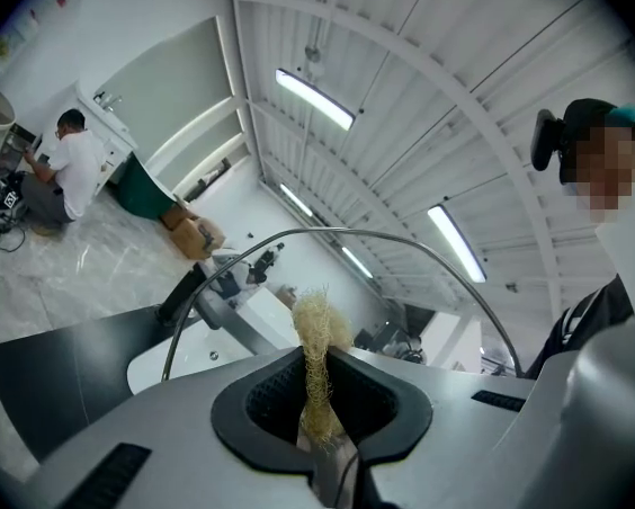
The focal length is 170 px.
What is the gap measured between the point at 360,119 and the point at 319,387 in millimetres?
2419

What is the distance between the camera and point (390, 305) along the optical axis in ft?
17.01

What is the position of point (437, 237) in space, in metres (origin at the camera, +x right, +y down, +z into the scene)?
(1.789, -0.275, 2.263)

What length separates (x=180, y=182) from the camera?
2.89 m

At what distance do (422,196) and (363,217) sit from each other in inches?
60.61

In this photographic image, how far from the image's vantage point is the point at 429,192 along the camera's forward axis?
1830mm

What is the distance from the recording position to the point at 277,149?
3631mm

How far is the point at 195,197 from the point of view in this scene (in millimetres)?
3618

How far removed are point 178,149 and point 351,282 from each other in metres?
5.25

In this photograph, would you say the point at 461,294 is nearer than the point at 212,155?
Yes

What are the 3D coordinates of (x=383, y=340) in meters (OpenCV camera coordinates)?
(1.690, 2.185, 3.907)

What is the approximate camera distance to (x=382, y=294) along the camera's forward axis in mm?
5061

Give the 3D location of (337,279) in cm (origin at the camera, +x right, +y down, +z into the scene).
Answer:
(59.5, 76.1, 507.3)

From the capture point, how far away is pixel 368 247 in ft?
14.14

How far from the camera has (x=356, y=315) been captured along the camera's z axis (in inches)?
200.91

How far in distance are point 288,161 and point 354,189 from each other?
2.06 m

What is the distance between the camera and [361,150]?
2.12 meters

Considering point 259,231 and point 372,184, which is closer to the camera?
point 372,184

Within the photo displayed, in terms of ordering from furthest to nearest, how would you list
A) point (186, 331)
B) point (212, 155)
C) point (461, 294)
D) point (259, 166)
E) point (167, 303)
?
point (259, 166), point (212, 155), point (461, 294), point (186, 331), point (167, 303)

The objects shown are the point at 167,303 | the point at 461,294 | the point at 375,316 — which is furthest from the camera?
the point at 375,316

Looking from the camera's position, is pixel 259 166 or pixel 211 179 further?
pixel 259 166

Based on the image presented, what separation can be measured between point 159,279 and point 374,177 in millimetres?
3045

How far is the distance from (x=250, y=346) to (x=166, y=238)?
2.79 m
